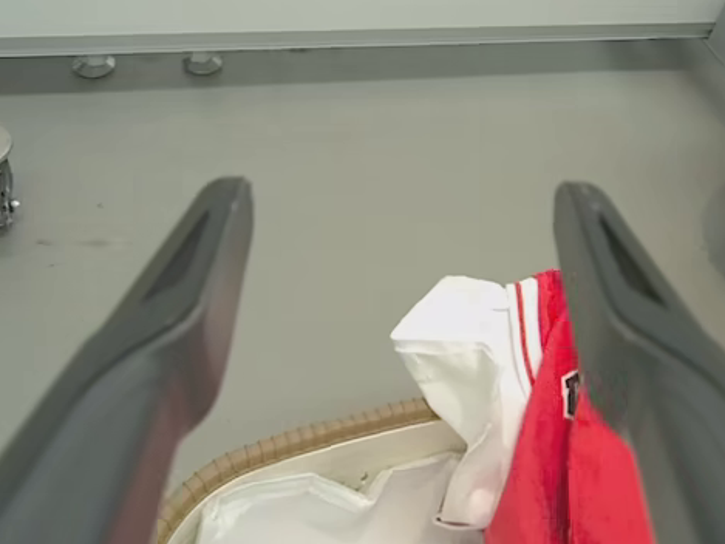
how much behind point <563, 430> is point <659, 132>
approx. 39.8 centimeters

Am I right that point <95, 187> is closer to the camera than point <554, 34>, or not?
yes

Depth reading at point <424, 367>?
approx. 37.7 centimeters

Under 100 centimeters from the camera, point <302, 79>?
yes

how far is it point <424, 367> to point <659, 132>
approx. 53.0 centimeters

